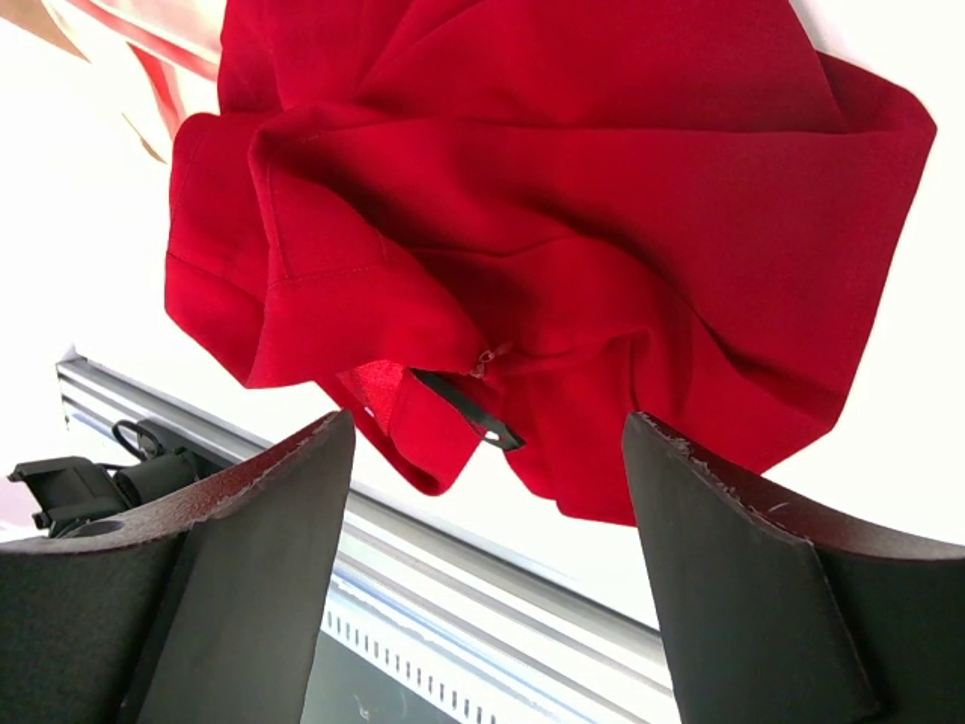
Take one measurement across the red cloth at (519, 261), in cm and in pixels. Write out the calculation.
Real size ≈ 36.0 cm
Edge pixels: (168, 261), (888, 261)
Size in pixels = 888 − 168 = 720 px
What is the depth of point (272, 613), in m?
0.104
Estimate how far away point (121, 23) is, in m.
0.325
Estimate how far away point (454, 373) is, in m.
0.242
